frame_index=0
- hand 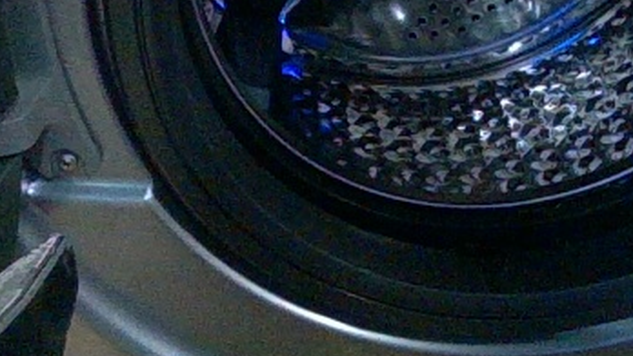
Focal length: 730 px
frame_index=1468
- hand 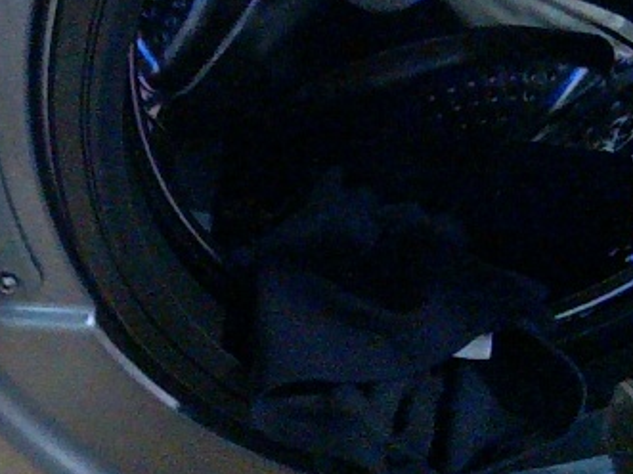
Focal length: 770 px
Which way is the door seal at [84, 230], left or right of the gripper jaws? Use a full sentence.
The door seal at [84, 230] lies to the gripper's left.
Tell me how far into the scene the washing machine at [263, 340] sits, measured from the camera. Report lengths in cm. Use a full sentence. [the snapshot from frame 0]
Judging by eye, the washing machine at [263, 340] is 40.2cm from the camera.
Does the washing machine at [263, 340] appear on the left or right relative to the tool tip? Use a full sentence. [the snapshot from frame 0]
Compared with the jaws, the washing machine at [263, 340] is off to the left.
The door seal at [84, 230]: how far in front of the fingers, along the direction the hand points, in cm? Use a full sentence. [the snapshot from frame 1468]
The approach-axis offset between the TCP and the door seal at [84, 230] is 20.7cm.
